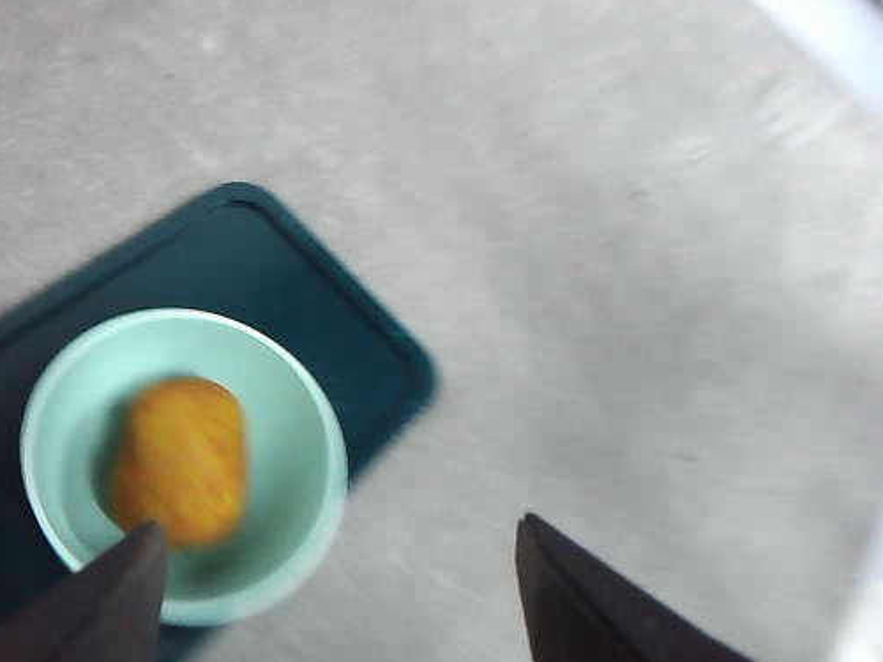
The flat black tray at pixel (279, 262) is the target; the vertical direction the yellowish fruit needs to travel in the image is up.
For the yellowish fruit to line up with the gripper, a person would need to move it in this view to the right.
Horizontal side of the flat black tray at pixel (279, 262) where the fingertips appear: right
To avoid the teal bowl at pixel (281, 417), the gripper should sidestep right.
